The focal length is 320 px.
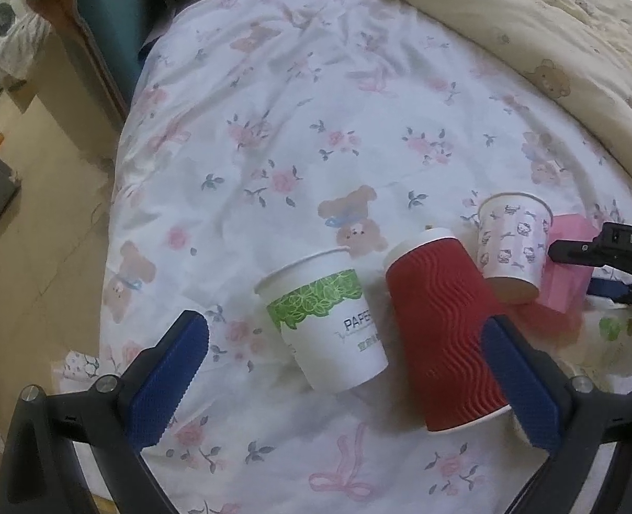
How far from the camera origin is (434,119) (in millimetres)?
311

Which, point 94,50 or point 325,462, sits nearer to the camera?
point 325,462

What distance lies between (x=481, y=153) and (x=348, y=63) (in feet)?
0.61

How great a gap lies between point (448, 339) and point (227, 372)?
0.15 meters

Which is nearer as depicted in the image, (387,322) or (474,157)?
(387,322)

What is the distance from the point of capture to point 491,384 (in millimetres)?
151

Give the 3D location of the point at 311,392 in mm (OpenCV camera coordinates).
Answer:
(-5, 99, 220)

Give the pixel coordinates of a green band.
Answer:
(316,299)

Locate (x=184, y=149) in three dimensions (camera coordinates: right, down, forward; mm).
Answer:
(-128, -99, 279)

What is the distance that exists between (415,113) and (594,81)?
26.7cm

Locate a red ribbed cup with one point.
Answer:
(441, 332)

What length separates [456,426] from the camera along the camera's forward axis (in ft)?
0.51

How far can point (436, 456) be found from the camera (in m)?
0.20

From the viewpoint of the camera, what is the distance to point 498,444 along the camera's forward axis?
0.20 m

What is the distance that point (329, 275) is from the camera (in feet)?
0.62

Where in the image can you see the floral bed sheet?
(290, 133)

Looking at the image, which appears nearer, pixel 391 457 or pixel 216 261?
pixel 391 457

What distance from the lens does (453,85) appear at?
1.080ft

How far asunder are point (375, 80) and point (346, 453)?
36.8 centimetres

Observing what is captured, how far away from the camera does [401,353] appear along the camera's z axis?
22.9 cm
